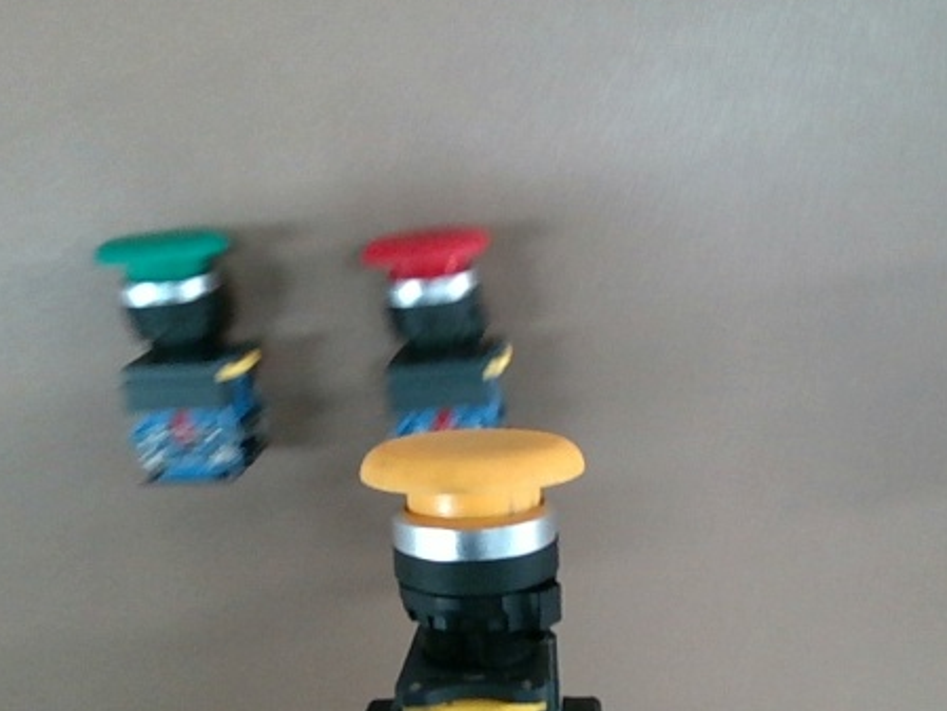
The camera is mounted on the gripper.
Give the true size of the yellow cap at <454, 473> along its longest axis. Tell me briefly.
Answer: Around 0.040 metres, longest side.
For this image, determine the depth of the yellow cap at <454, 473>. Answer in a sentence.
Answer: I'd estimate 0.139 metres.
